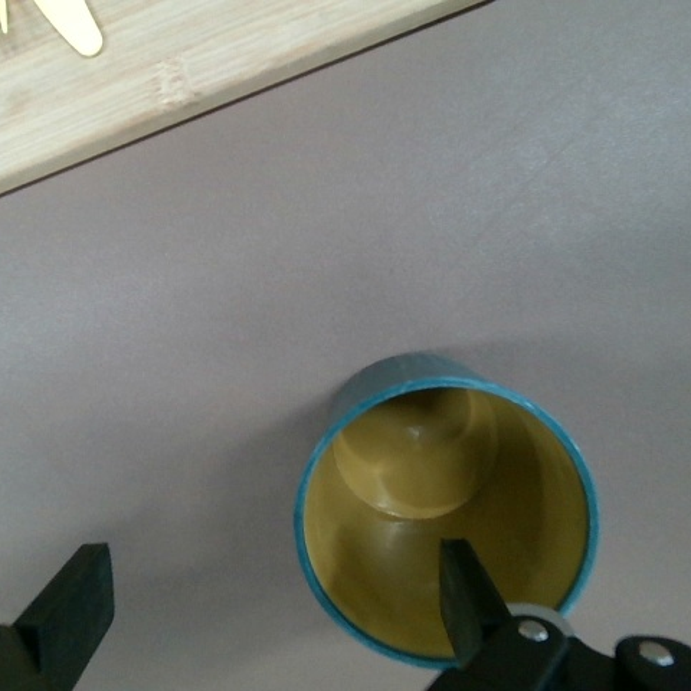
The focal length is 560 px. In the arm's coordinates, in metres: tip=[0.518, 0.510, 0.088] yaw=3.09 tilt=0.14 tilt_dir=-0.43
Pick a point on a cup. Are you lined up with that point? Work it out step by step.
Cup: at (446, 526)
Going straight down, the gripper lands at: (312, 470)
Offset right in the picture: about 0.057 m
Offset up in the picture: about -0.018 m
Picture right, in the arm's axes = (cos(yaw), sin(yaw)) = (cos(3.09), sin(3.09)) = (-0.999, 0.052)
Picture up, in the arm's axes = (-sin(yaw), cos(yaw)) = (-0.052, -0.999)
Move = offset right * picture right + offset up * picture up = 0.057 * (-0.999, 0.052) + (-0.018) * (-0.052, -0.999) = (-0.056, 0.021) m
Goal = tip + move = (0.518, 0.510) + (-0.056, 0.021) = (0.462, 0.531) m
Length of the move = sqrt((-0.056)^2 + 0.021^2) = 0.060 m
Lined up (within 0.02 m)? 0.060 >= 0.02, so no
